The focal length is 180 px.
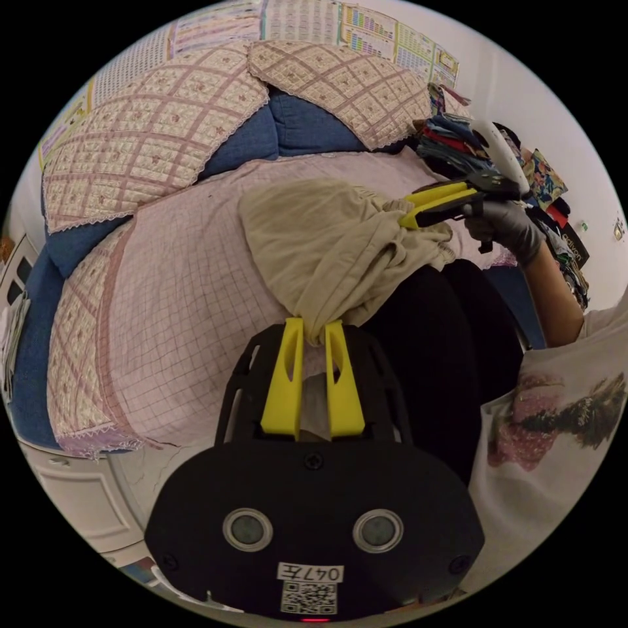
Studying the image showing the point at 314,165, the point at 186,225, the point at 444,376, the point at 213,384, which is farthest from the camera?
the point at 314,165

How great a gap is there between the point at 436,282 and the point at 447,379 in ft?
0.578

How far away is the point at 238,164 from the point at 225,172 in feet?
0.238

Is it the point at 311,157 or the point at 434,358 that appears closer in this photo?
the point at 434,358

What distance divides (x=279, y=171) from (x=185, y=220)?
450 mm

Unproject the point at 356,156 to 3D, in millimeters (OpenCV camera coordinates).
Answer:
(224, -920, 778)

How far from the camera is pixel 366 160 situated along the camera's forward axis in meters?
0.753

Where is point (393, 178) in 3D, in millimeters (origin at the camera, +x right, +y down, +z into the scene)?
(365, -675, 681)

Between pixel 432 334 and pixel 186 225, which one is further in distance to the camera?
pixel 186 225

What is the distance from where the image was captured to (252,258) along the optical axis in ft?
1.271

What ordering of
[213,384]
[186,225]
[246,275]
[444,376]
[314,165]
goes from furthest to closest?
[314,165] > [186,225] > [246,275] > [213,384] > [444,376]

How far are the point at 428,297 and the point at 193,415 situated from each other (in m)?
0.505

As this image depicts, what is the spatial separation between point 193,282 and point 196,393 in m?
0.242

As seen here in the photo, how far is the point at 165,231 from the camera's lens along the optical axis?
445 millimetres

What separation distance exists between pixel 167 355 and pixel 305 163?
3.035ft

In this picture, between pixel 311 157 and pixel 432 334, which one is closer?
pixel 432 334

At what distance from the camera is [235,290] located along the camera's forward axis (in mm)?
356

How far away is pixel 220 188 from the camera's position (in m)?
0.540

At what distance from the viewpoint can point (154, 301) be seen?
0.334 metres

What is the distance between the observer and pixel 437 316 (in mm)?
279

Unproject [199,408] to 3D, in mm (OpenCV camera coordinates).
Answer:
(-235, 178, 299)

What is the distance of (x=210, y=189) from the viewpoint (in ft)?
1.842

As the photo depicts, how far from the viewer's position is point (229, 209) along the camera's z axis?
47.3 centimetres
